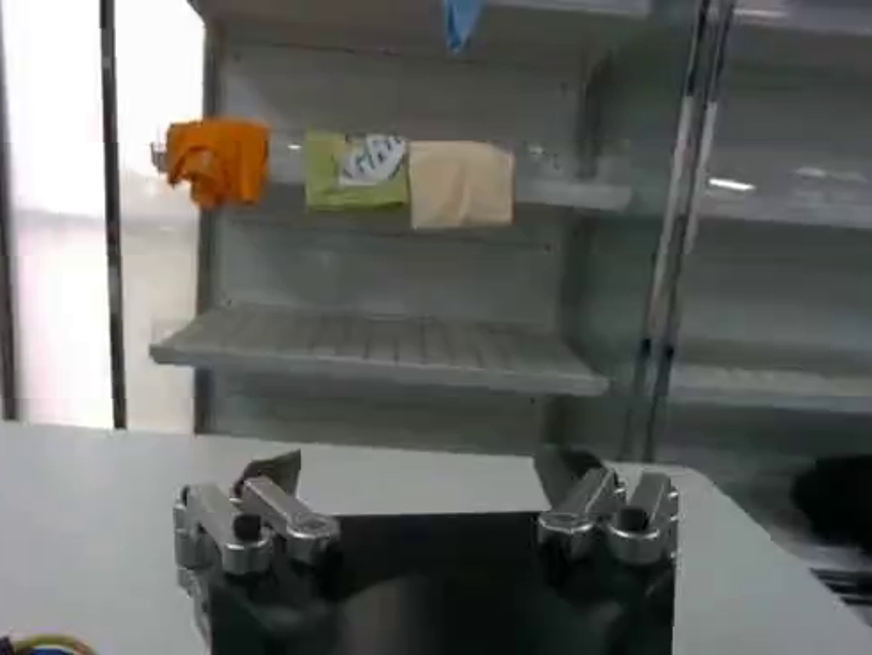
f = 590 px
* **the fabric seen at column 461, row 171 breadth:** 188 millimeters.
